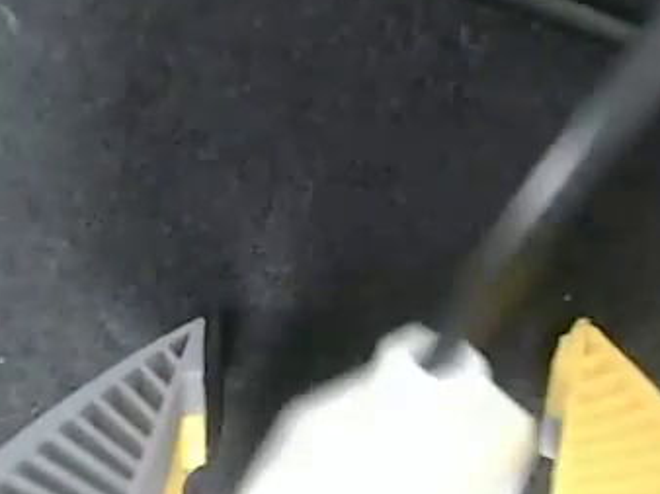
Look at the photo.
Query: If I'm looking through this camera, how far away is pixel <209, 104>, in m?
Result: About 0.109 m
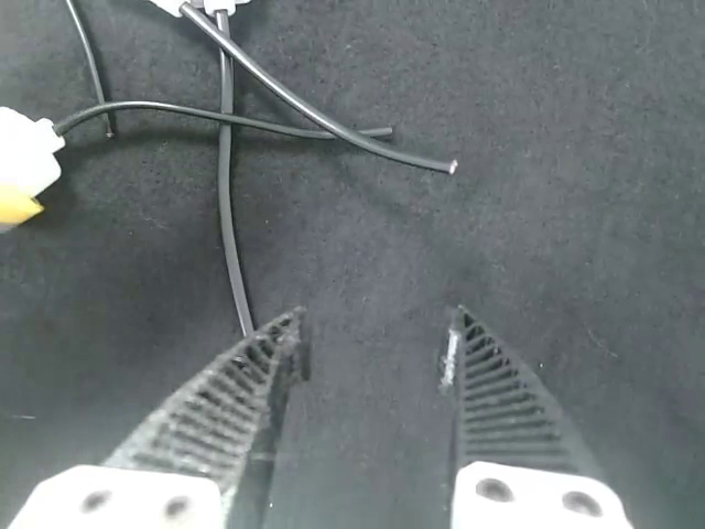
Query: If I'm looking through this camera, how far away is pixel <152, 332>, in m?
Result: About 0.196 m
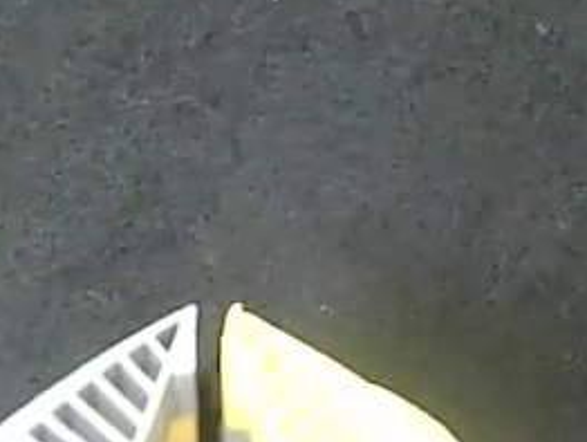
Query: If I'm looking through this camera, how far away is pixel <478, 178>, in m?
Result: About 0.170 m
